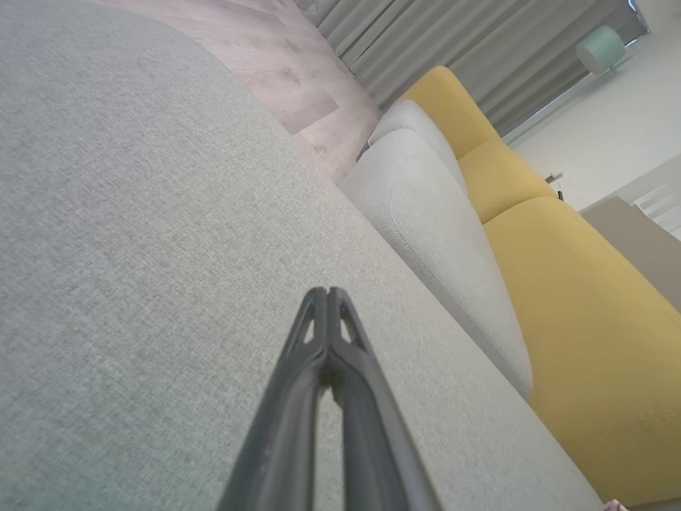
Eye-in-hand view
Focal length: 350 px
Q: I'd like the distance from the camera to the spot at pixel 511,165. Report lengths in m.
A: 1.956 m.
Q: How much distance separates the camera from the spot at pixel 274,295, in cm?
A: Close to 20.4 cm.
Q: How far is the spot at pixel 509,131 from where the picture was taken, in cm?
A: Depth: 333.2 cm.
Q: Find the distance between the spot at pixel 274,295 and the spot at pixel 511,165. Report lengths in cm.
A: Looks like 207.1 cm.
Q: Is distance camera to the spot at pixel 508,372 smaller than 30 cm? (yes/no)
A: No
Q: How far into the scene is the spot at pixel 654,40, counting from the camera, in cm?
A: That's 264.2 cm.
